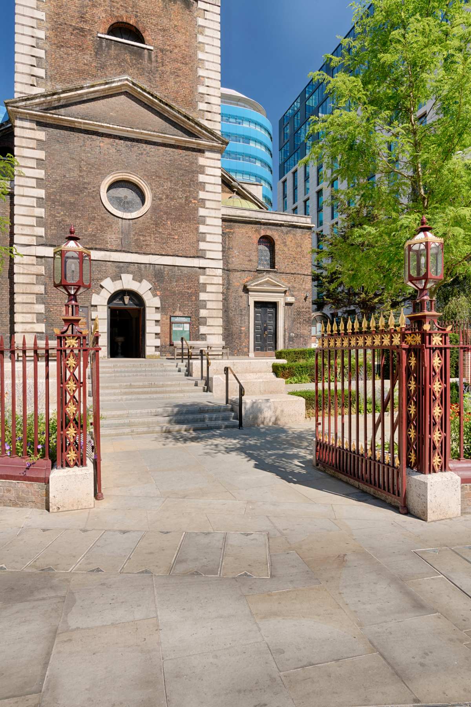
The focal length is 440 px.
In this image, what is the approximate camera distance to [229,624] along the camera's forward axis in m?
3.22

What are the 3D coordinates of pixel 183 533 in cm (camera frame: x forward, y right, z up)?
(489, -58, -201)

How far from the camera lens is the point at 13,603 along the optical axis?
11.5 ft

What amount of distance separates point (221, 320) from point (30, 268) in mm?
8605

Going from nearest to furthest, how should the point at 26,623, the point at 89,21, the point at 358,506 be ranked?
the point at 26,623, the point at 358,506, the point at 89,21

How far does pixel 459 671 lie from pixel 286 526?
248 centimetres

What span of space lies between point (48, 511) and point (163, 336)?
14546mm

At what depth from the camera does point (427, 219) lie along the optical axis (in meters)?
7.79

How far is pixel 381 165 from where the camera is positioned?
8.69 metres

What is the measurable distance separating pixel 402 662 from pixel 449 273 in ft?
25.1

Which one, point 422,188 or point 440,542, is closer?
point 440,542

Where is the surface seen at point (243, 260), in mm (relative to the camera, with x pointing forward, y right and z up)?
(23250, 449, 4956)

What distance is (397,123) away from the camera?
8.42 metres

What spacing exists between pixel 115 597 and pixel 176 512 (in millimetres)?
1991

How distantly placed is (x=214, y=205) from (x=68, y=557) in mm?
18717

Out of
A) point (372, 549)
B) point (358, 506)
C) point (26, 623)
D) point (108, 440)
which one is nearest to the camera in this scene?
point (26, 623)

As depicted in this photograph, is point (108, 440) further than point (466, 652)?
Yes

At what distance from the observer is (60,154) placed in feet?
59.0

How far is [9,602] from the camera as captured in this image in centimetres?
351

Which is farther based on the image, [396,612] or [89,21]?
[89,21]

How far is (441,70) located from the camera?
7.84 metres

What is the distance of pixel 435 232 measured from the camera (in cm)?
741

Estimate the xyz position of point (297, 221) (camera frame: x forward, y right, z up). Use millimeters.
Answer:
(24422, 3453, 7354)
